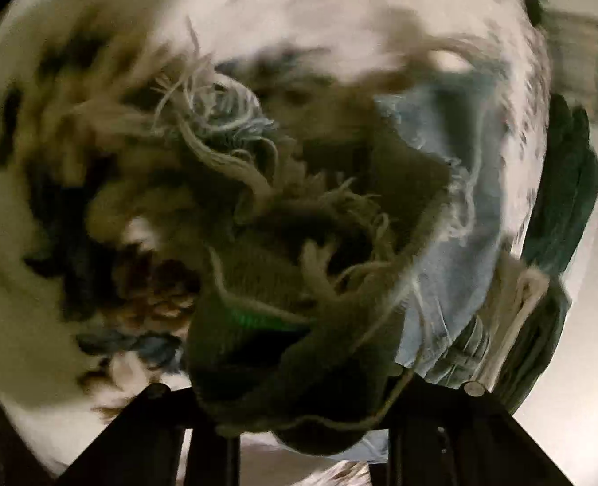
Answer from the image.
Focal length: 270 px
**Estimate, in the real 3D scene, the distance from the point at (x=535, y=273) to the point at (x=395, y=42).**
35.5 centimetres

**What is the distance between the camera and the point at (x=296, y=376)?**
6.0 centimetres

**Could you estimate how much farther the point at (x=538, y=192) is from the camera than the point at (x=535, y=273)?**
37.8 centimetres

**Could you estimate how far the point at (x=529, y=346) is from the camera?**
25.0 centimetres

**Which is more close to camera, the point at (x=395, y=42) or the point at (x=499, y=300)?**
the point at (x=395, y=42)

